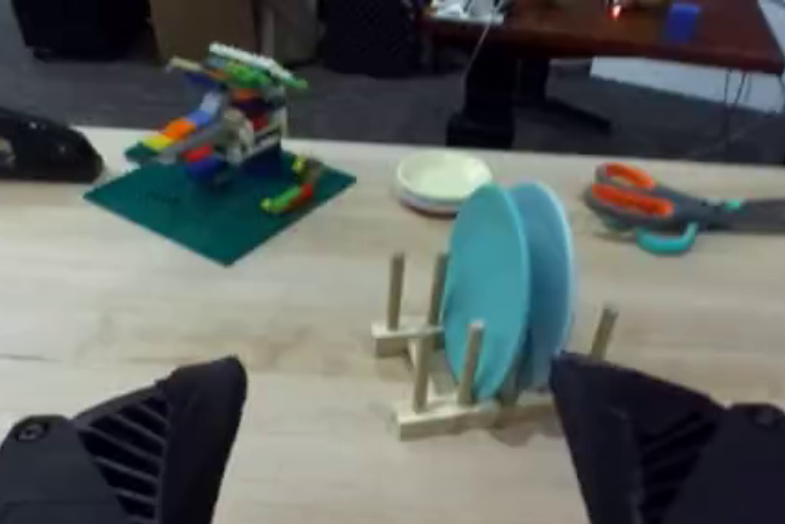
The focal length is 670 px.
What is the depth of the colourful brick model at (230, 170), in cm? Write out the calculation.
Actual span ≈ 15.4 cm
Edge pixels: (182, 243), (294, 76)
Apparent span = sqrt((294 - 182)^2 + (243 - 76)^2) = 201 px
Distance from the camera = focal length * actual span / apparent span = 670 * 15.4 / 201 = 51.3 cm
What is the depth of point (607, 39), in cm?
124.1
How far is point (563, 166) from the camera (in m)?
0.625
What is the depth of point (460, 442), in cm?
37.2
